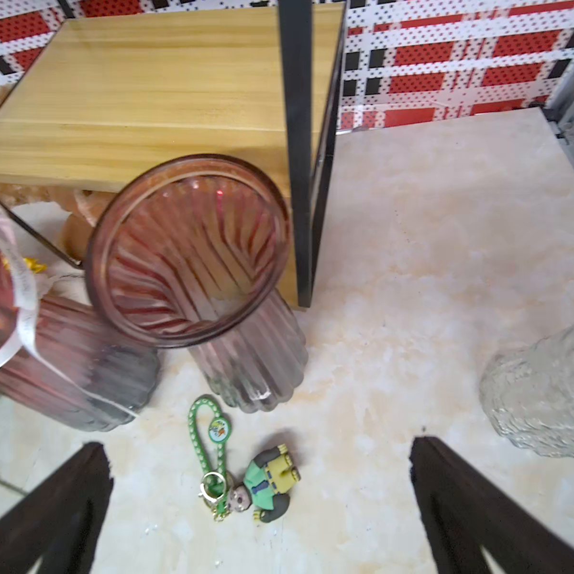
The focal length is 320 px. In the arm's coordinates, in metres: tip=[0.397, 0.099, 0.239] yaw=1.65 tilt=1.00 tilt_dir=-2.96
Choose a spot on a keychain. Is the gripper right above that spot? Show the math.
Keychain: pixel (265, 484)
Where the gripper would land: (296, 478)
Offset right in the picture ≈ -0.026 m
Offset up in the picture ≈ -0.005 m
Picture right, in the arm's axes = (cos(yaw), sin(yaw)) = (cos(1.65), sin(1.65)) = (-0.079, 0.997)
Picture up, in the arm's axes = (-sin(yaw), cos(yaw)) = (-0.997, -0.079)
Move = offset right · picture right + offset up · picture up = -0.026 · (-0.079, 0.997) + (-0.005) · (-0.997, -0.079) = (0.007, -0.026) m
Target = tip + move = (0.397, 0.099) + (0.007, -0.026) = (0.404, 0.073) m
Length of the move = √(0.007² + (-0.026)²) = 0.027 m
Lined up (within 0.02 m)? 0.027 ≥ 0.02, so no
